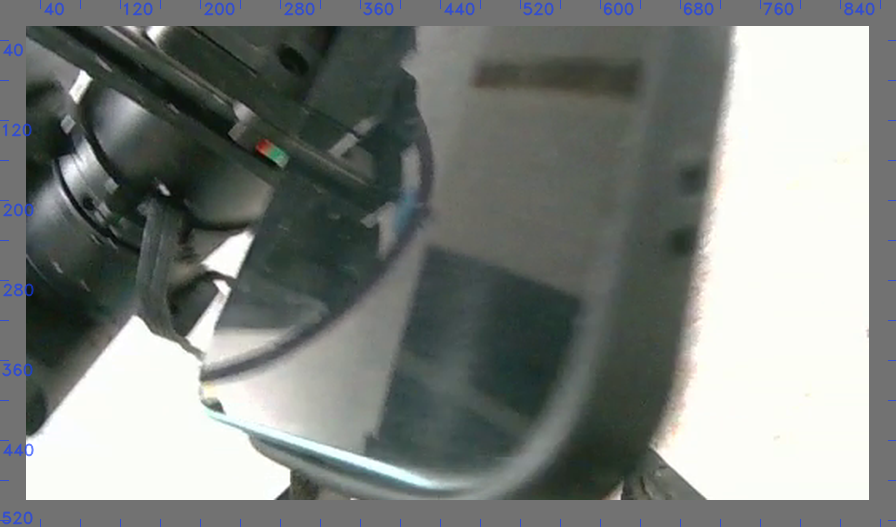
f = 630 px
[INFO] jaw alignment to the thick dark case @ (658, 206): right by 1.2 cm and up by 5.5 cm
